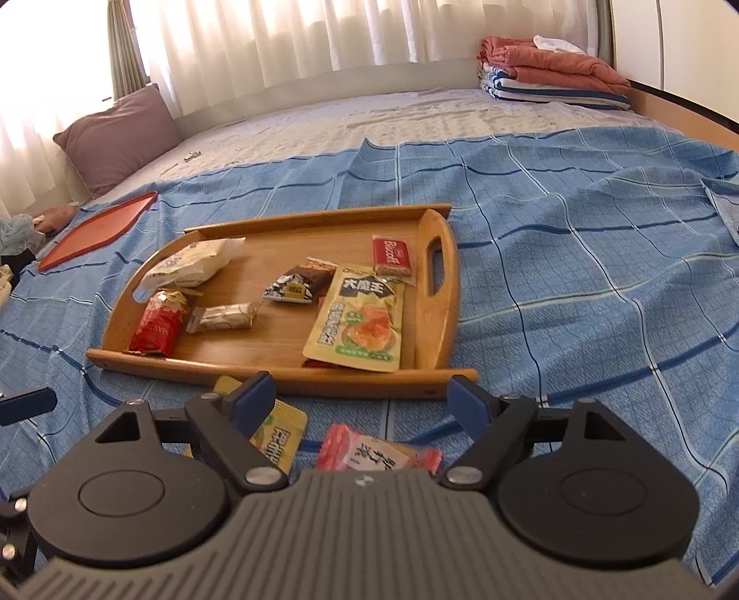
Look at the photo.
<question>Say the depth of the red lid at (97, 231). In centimeters, please. A rough figure will do.</question>
<answer>66</answer>
<question>Say the depth of the dark bar at (300, 284). In centimeters, please. A rough figure will do.</question>
<answer>31</answer>
<question>Say the depth of the yellow-green pouch at (277, 436). In centimeters, please. A rough figure will do.</question>
<answer>20</answer>
<question>Say the depth of point (378, 279). In centimeters, please. A rough figure will do.</question>
<answer>31</answer>
